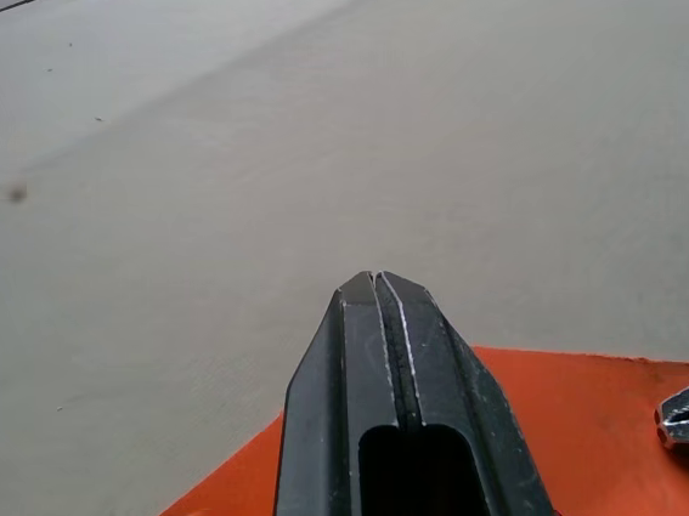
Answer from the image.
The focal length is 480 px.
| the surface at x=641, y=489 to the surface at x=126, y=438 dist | 0.096m |
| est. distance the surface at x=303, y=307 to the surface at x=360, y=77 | 0.083m |
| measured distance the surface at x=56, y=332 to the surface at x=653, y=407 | 0.124m |
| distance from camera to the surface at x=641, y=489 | 0.088m |
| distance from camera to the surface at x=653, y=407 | 0.097m |
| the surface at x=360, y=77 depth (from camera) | 0.152m |
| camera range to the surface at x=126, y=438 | 0.089m |
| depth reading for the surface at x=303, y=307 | 0.108m |
